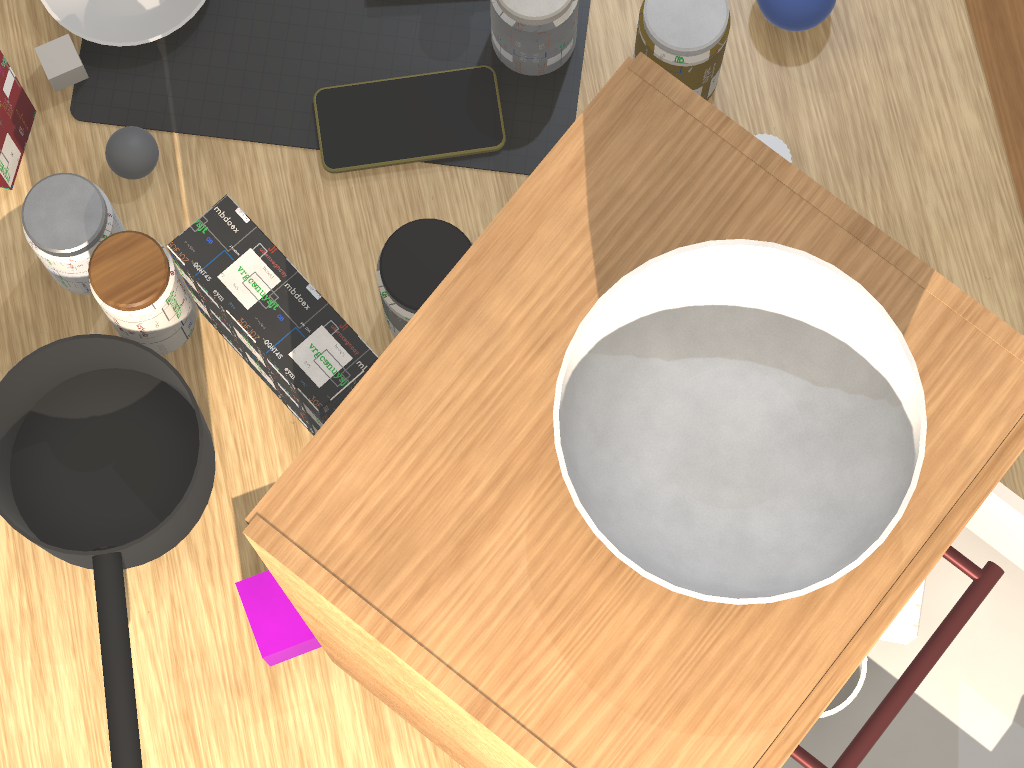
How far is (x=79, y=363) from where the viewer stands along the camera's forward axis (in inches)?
74.39

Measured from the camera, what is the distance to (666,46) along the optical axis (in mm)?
1830

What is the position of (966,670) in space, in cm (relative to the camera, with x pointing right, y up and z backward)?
(29.2, -18.4, -154.6)

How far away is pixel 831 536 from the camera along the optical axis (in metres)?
1.240

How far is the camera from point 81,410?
1909 mm

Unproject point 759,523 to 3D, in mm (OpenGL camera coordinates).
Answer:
(129, -73, -1256)

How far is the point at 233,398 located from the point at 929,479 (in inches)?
30.93

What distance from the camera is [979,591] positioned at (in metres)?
1.331

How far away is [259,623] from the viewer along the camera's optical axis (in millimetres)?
1815

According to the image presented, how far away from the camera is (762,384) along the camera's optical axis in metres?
1.274

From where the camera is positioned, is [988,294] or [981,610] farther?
[988,294]

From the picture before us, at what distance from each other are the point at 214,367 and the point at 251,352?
11.7 centimetres

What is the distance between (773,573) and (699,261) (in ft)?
0.544

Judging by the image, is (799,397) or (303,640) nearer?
(799,397)

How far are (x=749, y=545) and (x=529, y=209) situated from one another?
21.7cm

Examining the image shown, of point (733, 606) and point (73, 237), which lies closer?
point (733, 606)

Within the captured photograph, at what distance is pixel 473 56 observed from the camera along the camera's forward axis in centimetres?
197.6
